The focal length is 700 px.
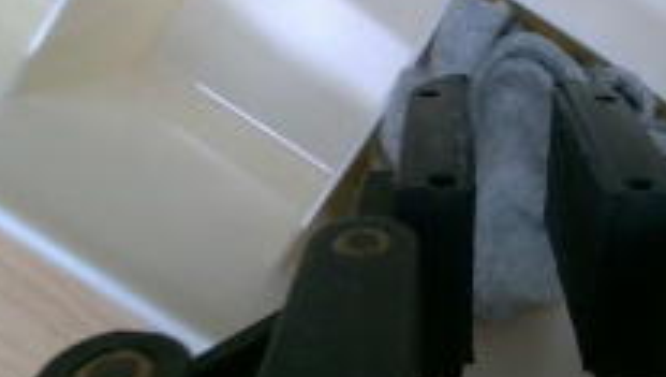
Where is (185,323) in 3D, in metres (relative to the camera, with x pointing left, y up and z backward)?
(0.020, -0.019, -0.107)

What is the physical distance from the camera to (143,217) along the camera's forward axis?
0.413ft

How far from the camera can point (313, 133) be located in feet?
0.57

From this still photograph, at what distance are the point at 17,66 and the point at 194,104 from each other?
0.150 feet

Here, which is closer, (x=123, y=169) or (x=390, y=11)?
(x=123, y=169)

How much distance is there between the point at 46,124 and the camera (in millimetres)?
135

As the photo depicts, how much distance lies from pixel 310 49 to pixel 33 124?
6.3cm

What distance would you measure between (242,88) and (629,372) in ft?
0.39

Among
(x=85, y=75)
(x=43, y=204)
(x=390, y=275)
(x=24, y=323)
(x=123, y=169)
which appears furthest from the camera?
(x=24, y=323)

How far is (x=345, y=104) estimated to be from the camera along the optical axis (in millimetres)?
171

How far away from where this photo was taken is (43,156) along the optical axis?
125 mm

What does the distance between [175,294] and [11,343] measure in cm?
11.6

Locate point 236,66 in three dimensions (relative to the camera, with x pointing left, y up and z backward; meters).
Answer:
(0.023, 0.030, -0.174)

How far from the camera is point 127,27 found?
15.7 centimetres

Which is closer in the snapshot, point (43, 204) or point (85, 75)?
point (43, 204)

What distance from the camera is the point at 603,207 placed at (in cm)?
7.4

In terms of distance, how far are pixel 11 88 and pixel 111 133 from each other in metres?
0.02

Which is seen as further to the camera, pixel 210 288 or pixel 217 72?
pixel 217 72

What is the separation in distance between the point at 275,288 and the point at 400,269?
0.207 ft

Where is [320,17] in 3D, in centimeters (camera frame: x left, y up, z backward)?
(0.3, 4.1, -16.7)

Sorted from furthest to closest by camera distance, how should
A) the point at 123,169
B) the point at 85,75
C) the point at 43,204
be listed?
the point at 85,75 > the point at 123,169 > the point at 43,204

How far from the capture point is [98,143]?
0.454 feet

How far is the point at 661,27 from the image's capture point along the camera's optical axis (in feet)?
0.49
